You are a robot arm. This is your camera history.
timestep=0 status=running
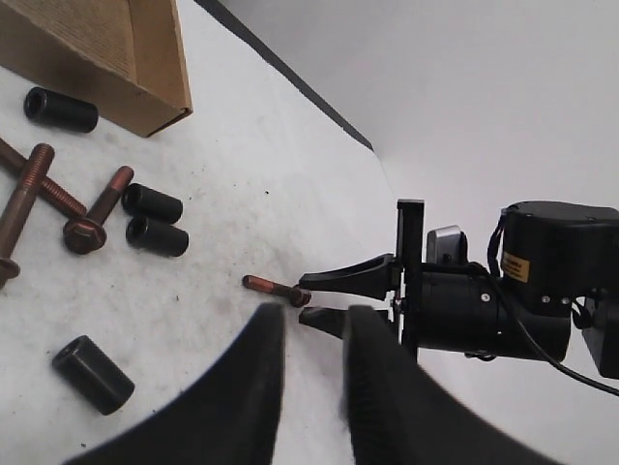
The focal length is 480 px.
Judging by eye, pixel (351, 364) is 108 millimetres from the camera.
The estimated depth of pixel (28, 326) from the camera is 207 millimetres.
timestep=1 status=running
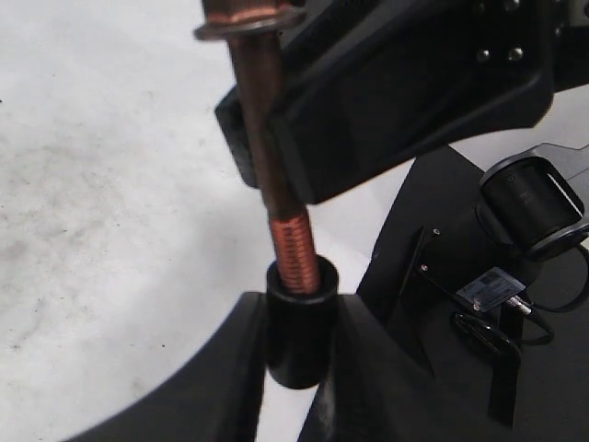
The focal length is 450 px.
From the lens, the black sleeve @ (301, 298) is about 102 millimetres away.
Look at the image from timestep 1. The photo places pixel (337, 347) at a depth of 104 millimetres.
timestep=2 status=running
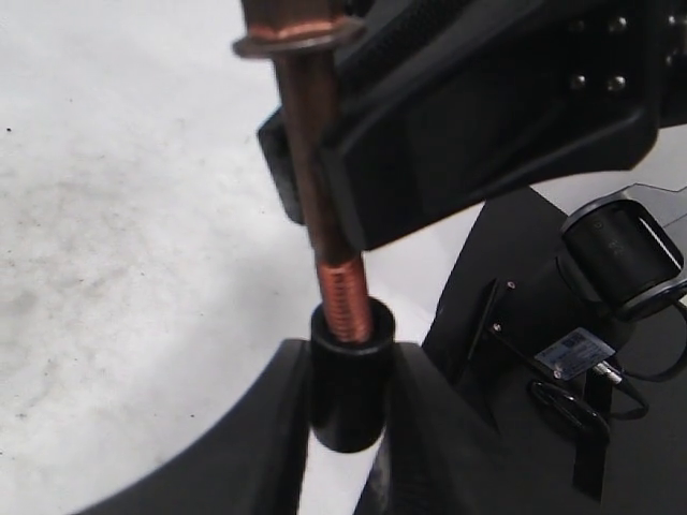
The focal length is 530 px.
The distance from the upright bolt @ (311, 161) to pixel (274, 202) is 412 millimetres.
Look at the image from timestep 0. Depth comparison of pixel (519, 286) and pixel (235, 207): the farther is pixel (235, 207).
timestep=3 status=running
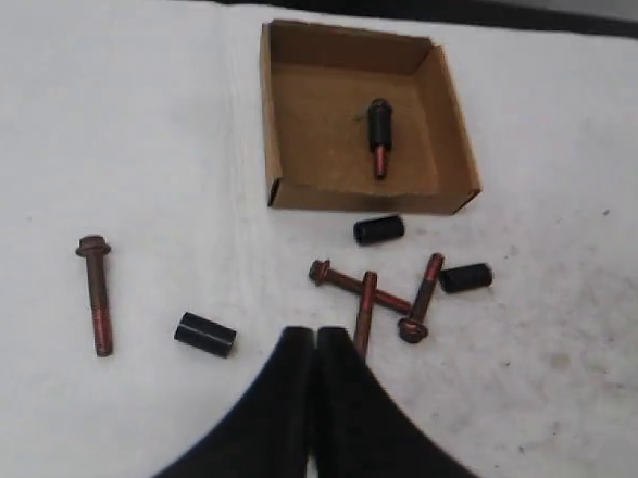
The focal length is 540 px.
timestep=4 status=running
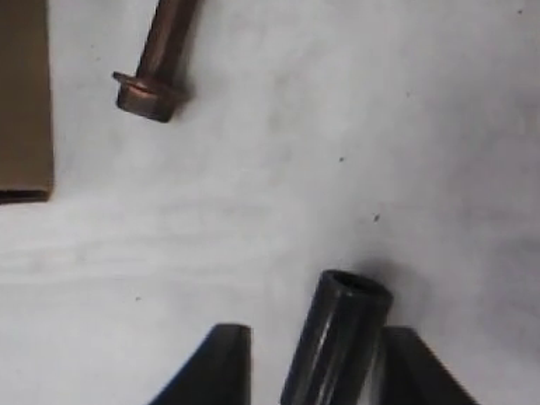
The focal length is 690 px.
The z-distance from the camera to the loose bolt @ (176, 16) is 180 millimetres.
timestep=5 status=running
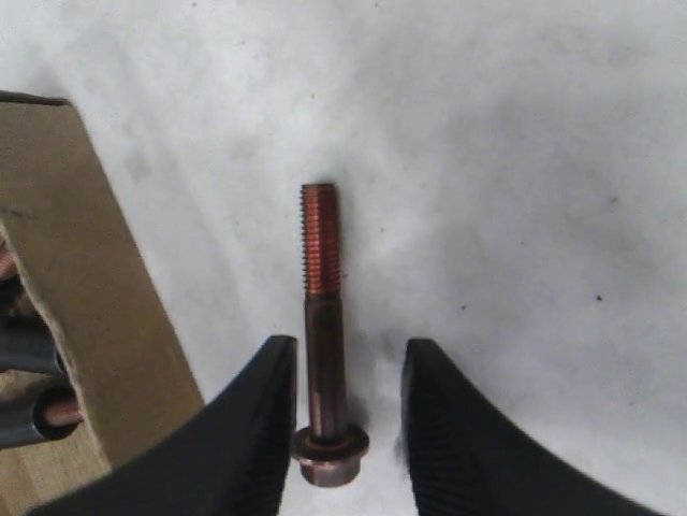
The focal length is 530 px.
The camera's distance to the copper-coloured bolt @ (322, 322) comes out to 129 millimetres.
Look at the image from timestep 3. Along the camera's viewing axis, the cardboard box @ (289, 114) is 429 millimetres out.
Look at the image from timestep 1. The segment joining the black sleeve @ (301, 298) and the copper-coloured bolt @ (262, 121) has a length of 41 millimetres.
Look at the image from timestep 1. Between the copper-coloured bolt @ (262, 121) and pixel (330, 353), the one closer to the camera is the copper-coloured bolt @ (262, 121).
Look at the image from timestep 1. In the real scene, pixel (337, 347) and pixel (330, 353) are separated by 10 millimetres, point to point.
